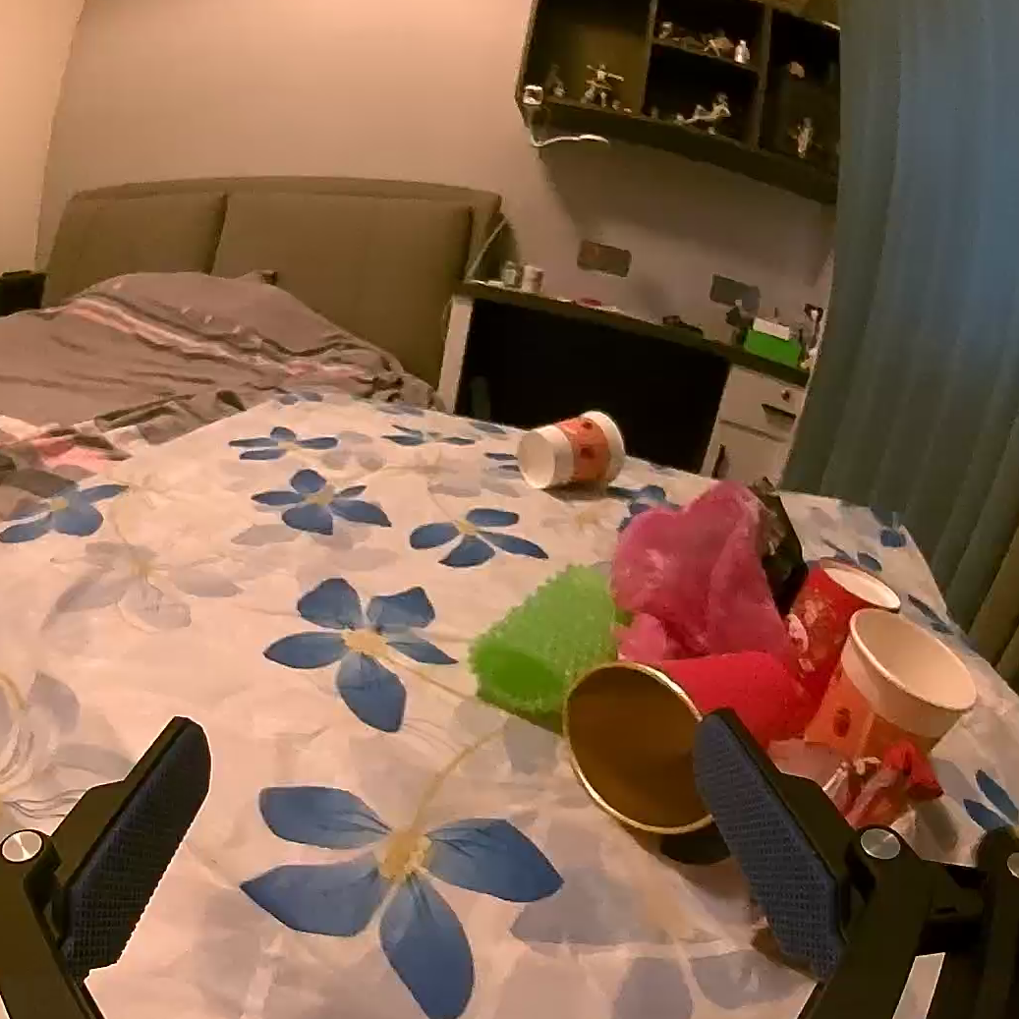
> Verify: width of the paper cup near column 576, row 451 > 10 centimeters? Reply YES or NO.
NO
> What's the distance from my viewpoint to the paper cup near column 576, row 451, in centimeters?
approximately 53.3 centimeters
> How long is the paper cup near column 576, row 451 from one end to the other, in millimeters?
approximately 103 millimeters
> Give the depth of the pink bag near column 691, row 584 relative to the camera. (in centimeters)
approximately 28.0 centimeters
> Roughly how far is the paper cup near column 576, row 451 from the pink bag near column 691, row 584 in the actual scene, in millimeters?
approximately 276 millimeters
